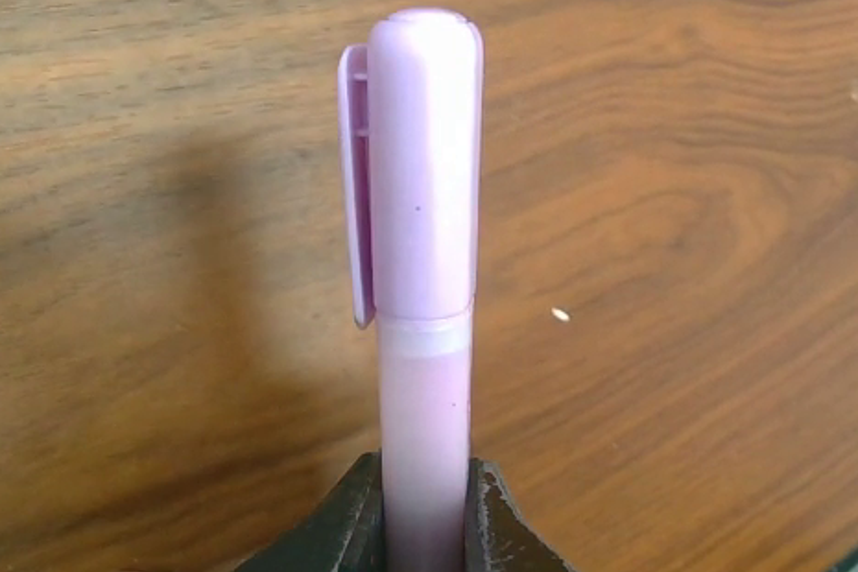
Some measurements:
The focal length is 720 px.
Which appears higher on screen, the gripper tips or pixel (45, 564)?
the gripper tips
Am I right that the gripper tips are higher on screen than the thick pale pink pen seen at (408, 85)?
no
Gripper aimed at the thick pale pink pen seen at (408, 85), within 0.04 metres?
no
